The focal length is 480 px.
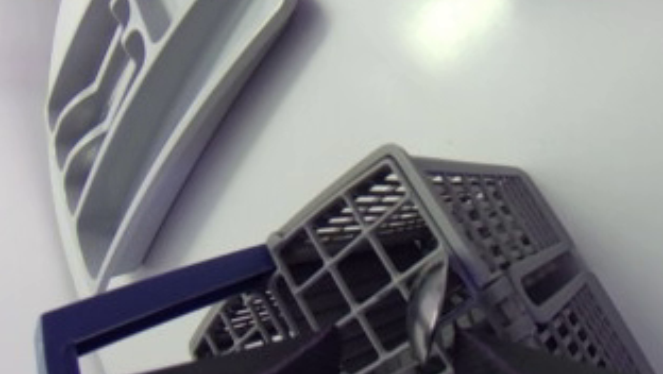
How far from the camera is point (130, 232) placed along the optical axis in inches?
15.83

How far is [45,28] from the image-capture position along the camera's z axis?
961mm

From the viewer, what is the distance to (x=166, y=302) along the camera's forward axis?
5.30 inches

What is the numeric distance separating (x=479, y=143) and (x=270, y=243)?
132 millimetres

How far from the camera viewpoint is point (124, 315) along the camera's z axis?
0.123m

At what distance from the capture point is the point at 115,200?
1.584 feet

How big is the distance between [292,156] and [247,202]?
0.059m

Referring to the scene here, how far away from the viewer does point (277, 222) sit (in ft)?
1.129

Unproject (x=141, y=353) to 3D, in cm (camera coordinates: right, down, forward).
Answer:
(-22.6, 18.8, 50.7)

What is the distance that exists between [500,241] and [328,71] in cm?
19.4

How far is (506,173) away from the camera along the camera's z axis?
204mm

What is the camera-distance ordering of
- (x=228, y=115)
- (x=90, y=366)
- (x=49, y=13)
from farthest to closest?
(x=49, y=13) > (x=90, y=366) > (x=228, y=115)

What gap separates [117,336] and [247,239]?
24.6 cm

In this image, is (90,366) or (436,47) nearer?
(436,47)

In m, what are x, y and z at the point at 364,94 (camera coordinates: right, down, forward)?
(0.019, -0.057, 0.293)

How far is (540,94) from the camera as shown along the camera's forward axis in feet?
0.728

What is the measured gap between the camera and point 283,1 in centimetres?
29.5

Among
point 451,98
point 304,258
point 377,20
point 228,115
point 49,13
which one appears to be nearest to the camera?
point 304,258

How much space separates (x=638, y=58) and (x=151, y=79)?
36.0cm

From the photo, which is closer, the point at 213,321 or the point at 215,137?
the point at 213,321

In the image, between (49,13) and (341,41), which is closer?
(341,41)

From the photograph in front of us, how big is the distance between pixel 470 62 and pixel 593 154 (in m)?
0.083

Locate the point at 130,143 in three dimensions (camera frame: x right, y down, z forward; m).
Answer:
(-0.194, -0.043, 0.434)
